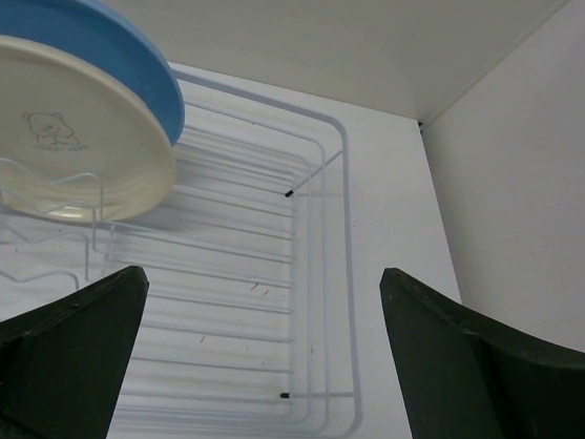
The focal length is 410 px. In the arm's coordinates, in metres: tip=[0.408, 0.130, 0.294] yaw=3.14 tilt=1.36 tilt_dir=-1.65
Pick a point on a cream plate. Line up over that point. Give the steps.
Cream plate: at (18, 100)
Spot straight below the gripper: (176, 371)
Gap right in the picture: about -0.143 m
Gap up in the picture: about 0.155 m
Picture right, in the arm's axes = (cos(yaw), sin(yaw)) = (cos(3.14), sin(3.14)) = (-1.000, 0.002)
Picture up, in the arm's axes = (-sin(yaw), cos(yaw)) = (-0.002, -1.000)
Move = gap right * picture right + gap up * picture up = -0.143 * (-1.000, 0.002) + 0.155 * (-0.002, -1.000) = (0.143, -0.155) m
Target = tip + move = (0.408, 0.130) + (0.143, -0.155) = (0.551, -0.025) m
Length of the move = sqrt(0.143^2 + (-0.155)^2) = 0.211 m
Lined up before the move (within 0.02 m)? 0.211 >= 0.02, so no
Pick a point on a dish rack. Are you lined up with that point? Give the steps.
Dish rack: at (246, 350)
Spot straight below the gripper: (176, 371)
Gap right in the picture: about 0.068 m
Gap up in the picture: about 0.025 m
Picture right, in the arm's axes = (cos(yaw), sin(yaw)) = (cos(3.14), sin(3.14)) = (-1.000, 0.002)
Picture up, in the arm's axes = (-sin(yaw), cos(yaw)) = (-0.002, -1.000)
Move = gap right * picture right + gap up * picture up = 0.068 * (-1.000, 0.002) + 0.025 * (-0.002, -1.000) = (-0.068, -0.025) m
Target = tip + move = (0.408, 0.130) + (-0.068, -0.025) = (0.340, 0.105) m
Length of the move = sqrt((-0.068)^2 + (-0.025)^2) = 0.072 m
Lined up (within 0.02 m)? 0.072 >= 0.02, so no
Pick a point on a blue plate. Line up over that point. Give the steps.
Blue plate: at (43, 12)
Spot straight below the gripper: (176, 371)
Gap right in the picture: about -0.135 m
Gap up in the picture: about 0.206 m
Picture right, in the arm's axes = (cos(yaw), sin(yaw)) = (cos(3.14), sin(3.14)) = (-1.000, 0.002)
Picture up, in the arm's axes = (-sin(yaw), cos(yaw)) = (-0.002, -1.000)
Move = gap right * picture right + gap up * picture up = -0.135 * (-1.000, 0.002) + 0.206 * (-0.002, -1.000) = (0.135, -0.206) m
Target = tip + move = (0.408, 0.130) + (0.135, -0.206) = (0.543, -0.076) m
Length of the move = sqrt(0.135^2 + (-0.206)^2) = 0.246 m
Lined up before the move (within 0.02 m)? 0.246 >= 0.02, so no
